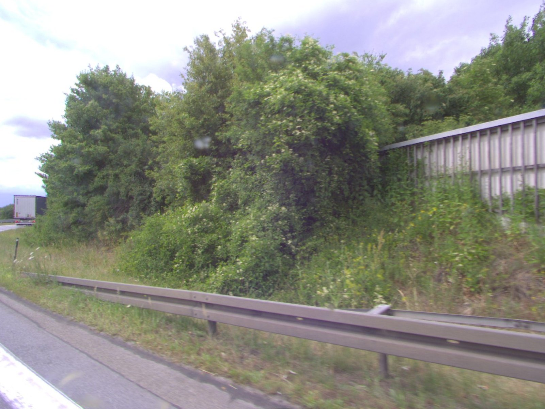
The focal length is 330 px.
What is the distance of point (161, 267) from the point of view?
9100 mm

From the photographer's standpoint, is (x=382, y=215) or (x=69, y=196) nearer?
(x=382, y=215)

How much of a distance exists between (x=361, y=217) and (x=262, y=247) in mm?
2849

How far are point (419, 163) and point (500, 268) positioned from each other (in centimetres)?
329

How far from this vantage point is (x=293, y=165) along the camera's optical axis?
6976mm

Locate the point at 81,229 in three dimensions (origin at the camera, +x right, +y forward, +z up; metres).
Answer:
(-9.22, 16.44, -1.15)

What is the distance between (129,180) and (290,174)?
9350 mm

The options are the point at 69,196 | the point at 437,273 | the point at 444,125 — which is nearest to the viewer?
the point at 437,273

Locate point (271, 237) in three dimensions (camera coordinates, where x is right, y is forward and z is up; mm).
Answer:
(-11, 7328, -703)

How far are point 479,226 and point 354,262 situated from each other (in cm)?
241

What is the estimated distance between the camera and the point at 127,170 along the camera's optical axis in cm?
1517

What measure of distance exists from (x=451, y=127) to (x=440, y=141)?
70cm

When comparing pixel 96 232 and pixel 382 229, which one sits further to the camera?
pixel 96 232

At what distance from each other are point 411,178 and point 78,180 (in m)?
16.9

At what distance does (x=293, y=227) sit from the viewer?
8166 mm

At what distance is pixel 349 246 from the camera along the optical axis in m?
7.35

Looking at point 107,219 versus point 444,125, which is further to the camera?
point 107,219

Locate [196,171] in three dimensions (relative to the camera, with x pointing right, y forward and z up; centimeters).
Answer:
(-245, 1089, 102)

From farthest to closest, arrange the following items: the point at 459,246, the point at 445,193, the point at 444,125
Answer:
the point at 444,125 → the point at 445,193 → the point at 459,246

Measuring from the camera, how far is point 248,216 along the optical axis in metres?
8.47

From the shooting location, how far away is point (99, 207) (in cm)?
1499

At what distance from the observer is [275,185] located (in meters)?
8.21

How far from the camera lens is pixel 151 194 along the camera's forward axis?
1515 centimetres
